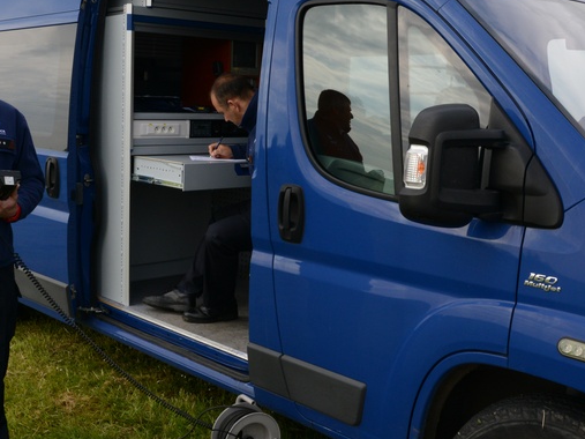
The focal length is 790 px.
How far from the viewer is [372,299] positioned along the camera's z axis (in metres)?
3.06

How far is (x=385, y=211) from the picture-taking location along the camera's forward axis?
117 inches

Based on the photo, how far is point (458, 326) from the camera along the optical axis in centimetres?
278

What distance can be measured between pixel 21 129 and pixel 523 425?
2329mm

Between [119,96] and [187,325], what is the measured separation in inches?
55.4

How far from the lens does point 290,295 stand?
337cm

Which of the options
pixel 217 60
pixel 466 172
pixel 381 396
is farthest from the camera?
pixel 217 60

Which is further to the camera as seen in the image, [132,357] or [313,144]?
[132,357]

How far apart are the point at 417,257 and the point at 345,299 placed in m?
0.40

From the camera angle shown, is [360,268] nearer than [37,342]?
Yes

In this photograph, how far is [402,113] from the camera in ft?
9.81

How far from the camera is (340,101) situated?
3231mm

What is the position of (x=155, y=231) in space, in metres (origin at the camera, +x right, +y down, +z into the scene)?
(-0.99, 0.09, 5.69)

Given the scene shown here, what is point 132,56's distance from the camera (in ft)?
14.8

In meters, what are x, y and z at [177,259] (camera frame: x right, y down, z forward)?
(-0.86, 0.30, 5.88)

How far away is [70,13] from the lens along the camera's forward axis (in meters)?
4.59

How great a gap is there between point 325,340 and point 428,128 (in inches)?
43.0

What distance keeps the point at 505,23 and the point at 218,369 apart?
2185 mm

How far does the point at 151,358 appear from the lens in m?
5.35

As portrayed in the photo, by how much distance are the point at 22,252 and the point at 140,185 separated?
918 millimetres

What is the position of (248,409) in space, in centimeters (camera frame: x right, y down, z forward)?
(-21, 87, 371)

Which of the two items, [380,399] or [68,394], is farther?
[68,394]

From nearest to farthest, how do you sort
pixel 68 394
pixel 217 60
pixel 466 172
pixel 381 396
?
pixel 466 172
pixel 381 396
pixel 68 394
pixel 217 60
